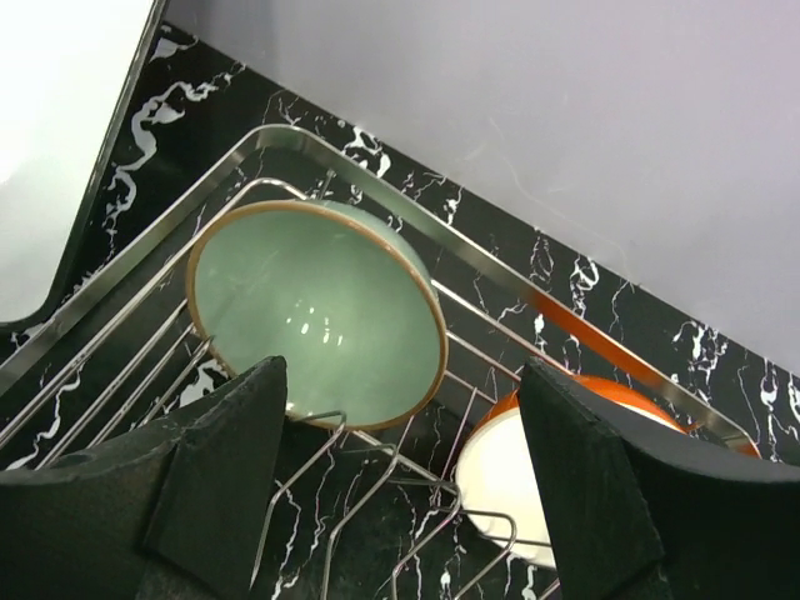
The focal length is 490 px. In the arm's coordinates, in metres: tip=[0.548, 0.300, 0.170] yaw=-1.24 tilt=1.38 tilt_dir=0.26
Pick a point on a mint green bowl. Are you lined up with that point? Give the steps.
Mint green bowl: pixel (309, 281)
Going straight down, the gripper lands at: (303, 460)
Offset right in the picture ≈ -0.021 m
Offset up in the picture ≈ 0.062 m
Picture right, in the arm's axes = (cos(yaw), sin(yaw)) = (cos(-1.24), sin(-1.24)) = (0.325, -0.946)
Picture up, in the arm's axes = (-sin(yaw), cos(yaw)) = (0.946, 0.325)
Move = offset right × picture right + offset up × picture up = -0.021 × (0.325, -0.946) + 0.062 × (0.946, 0.325) = (0.052, 0.040) m
Goal = tip + move = (0.548, 0.300) + (0.052, 0.040) = (0.600, 0.340) m
Length of the move = √(0.052² + 0.040²) = 0.066 m
Lined up (within 0.02 m)? 0.066 ≥ 0.02, so no
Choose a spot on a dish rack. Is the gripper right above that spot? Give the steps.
Dish rack: pixel (270, 136)
Going straight down, the gripper lands at: (303, 460)
Offset right in the picture ≈ -0.048 m
Offset up in the picture ≈ 0.223 m
Picture right, in the arm's axes = (cos(yaw), sin(yaw)) = (cos(-1.24), sin(-1.24)) = (0.325, -0.946)
Picture up, in the arm's axes = (-sin(yaw), cos(yaw)) = (0.946, 0.325)
Move = offset right × picture right + offset up × picture up = -0.048 × (0.325, -0.946) + 0.223 × (0.946, 0.325) = (0.195, 0.118) m
Goal = tip + move = (0.548, 0.300) + (0.195, 0.118) = (0.743, 0.418) m
Length of the move = √(0.195² + 0.118²) = 0.228 m
Lined up (within 0.02 m)? 0.228 ≥ 0.02, so no
